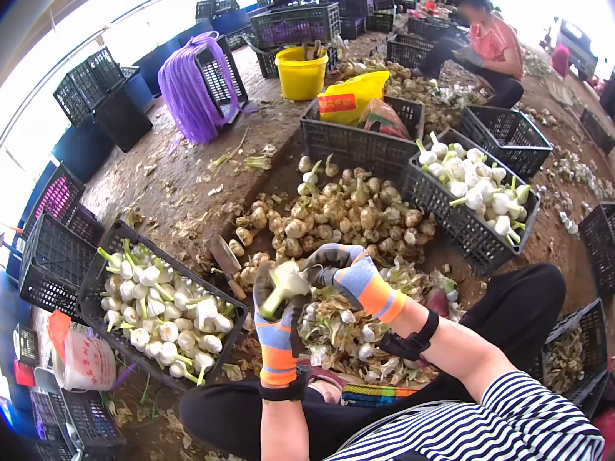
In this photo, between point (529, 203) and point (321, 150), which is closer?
point (529, 203)

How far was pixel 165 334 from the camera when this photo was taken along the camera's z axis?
47.7cm

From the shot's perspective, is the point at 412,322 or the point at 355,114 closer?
the point at 412,322

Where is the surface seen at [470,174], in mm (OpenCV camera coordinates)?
(481, -176, 571)

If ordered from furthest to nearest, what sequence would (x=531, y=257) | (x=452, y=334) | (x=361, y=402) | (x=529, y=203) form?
(x=531, y=257), (x=529, y=203), (x=361, y=402), (x=452, y=334)

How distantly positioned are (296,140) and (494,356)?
41.80 inches

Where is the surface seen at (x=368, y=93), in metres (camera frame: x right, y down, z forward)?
(0.216, -0.514, 0.753)

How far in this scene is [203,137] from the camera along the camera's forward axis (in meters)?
1.014

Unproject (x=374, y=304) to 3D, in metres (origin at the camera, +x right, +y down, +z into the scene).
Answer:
(0.086, 0.096, 0.289)

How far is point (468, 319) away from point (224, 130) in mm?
1239

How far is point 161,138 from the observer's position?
120.2cm

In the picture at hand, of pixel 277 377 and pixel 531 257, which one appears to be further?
pixel 531 257

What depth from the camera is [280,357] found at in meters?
0.296

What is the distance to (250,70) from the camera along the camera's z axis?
1435 mm

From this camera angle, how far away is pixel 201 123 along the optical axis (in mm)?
941

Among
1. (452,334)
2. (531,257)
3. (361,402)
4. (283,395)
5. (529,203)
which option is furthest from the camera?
(531,257)

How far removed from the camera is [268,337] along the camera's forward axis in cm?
30.7

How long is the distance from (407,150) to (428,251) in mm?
362

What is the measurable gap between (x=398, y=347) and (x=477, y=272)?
1.815 feet

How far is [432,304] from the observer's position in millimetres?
601

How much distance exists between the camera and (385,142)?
0.753m

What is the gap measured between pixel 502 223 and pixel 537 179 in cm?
81.9

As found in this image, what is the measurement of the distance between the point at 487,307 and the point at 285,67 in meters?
1.157
